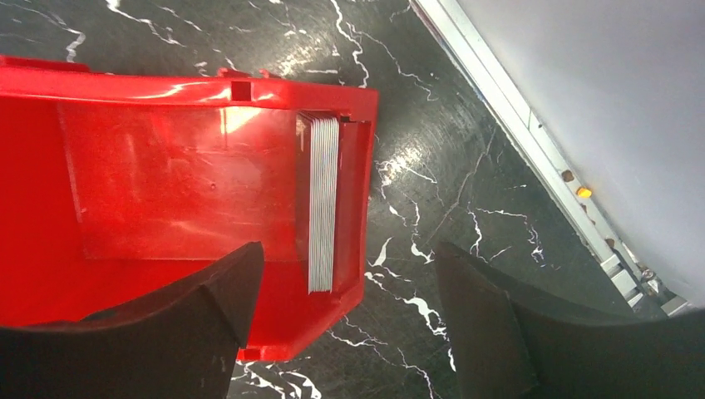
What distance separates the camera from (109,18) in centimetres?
18.3

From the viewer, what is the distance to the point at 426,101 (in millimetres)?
211

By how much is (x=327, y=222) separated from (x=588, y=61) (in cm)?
15.2

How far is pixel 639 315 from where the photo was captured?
0.290 metres

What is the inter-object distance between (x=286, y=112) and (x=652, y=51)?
16.9cm

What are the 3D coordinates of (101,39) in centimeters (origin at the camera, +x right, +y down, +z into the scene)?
(-13.1, -8.5, 18.5)

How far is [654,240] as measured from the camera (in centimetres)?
26.0

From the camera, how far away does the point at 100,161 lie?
20.3 cm

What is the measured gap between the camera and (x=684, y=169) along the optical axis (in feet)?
0.591

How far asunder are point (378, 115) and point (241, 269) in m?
0.126

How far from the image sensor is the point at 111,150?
0.202 meters

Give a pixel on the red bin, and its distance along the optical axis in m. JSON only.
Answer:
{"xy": [165, 165], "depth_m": 0.207}

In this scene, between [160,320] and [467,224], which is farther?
[467,224]

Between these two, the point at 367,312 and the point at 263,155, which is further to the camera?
the point at 367,312

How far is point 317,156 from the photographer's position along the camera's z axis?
15.7cm

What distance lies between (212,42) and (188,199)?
90 mm

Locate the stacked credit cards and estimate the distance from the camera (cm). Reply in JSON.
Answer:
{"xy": [322, 204], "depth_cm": 16.3}

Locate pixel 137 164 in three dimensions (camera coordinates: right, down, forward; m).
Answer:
(-0.124, -0.022, 0.205)

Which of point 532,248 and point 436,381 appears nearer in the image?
point 532,248
